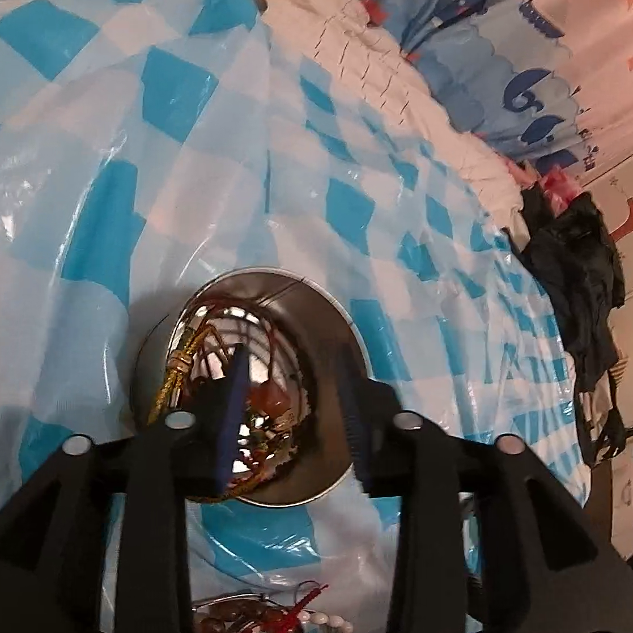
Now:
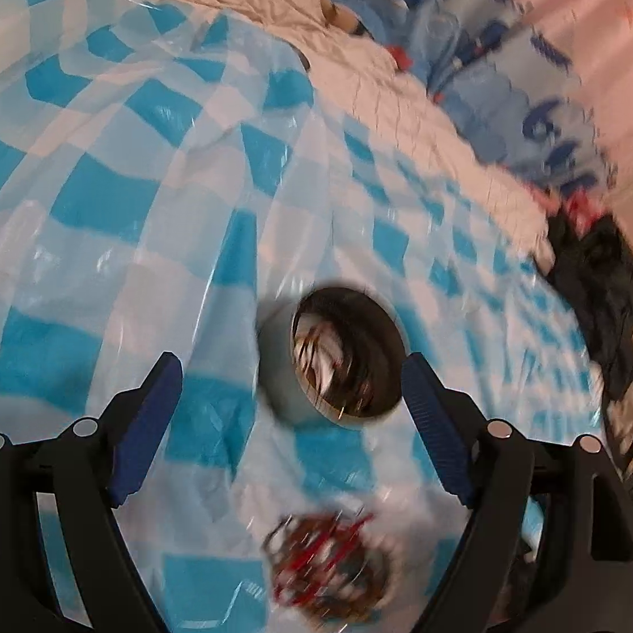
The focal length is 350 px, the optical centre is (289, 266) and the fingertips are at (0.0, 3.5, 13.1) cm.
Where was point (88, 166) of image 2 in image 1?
out of view
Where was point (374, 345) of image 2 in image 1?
[317, 350]
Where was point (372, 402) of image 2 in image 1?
[313, 436]
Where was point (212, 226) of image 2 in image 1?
[66, 184]
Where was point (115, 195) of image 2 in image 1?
out of view
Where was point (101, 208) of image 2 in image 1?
out of view
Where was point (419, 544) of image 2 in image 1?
[373, 614]
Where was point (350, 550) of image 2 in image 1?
[285, 631]
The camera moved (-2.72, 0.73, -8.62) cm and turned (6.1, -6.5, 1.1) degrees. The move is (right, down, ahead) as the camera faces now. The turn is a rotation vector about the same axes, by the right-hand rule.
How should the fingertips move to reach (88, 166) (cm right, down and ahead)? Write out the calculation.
In image 1: out of view, so can't triangulate
Estimated depth: about 17.5 cm
Right of the camera: about -11.8 cm
Down from the camera: about -5.9 cm
From the fingertips = (right, down, depth) - fingertips = (-11.8, -5.9, 17.5) - (0.0, 3.5, 13.1) = (-11.8, -9.4, 4.4) cm
Between the fingers? no
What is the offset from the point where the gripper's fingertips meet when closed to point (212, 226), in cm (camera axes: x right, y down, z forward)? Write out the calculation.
In image 1: (66, 184)
Lens distortion: too large to triangulate
Estimated depth: about 21.2 cm
Right of the camera: about -4.8 cm
Down from the camera: about -2.5 cm
From the fingertips = (right, down, depth) - fingertips = (-4.8, -2.5, 21.2) - (0.0, 3.5, 13.1) = (-4.8, -6.0, 8.1) cm
Between the fingers? no
